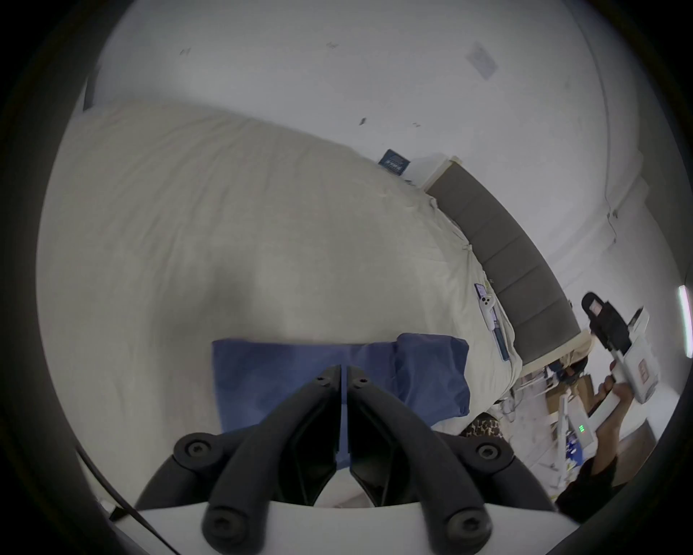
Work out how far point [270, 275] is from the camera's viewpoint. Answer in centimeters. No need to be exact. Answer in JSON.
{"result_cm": 28}
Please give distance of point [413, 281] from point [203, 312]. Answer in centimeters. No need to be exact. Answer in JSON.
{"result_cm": 44}
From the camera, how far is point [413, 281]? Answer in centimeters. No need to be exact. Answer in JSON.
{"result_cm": 49}
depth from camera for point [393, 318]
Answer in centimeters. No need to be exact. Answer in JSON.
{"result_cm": 38}
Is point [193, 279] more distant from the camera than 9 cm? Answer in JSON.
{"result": true}
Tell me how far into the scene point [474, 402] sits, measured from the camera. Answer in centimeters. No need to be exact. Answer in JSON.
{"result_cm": 37}
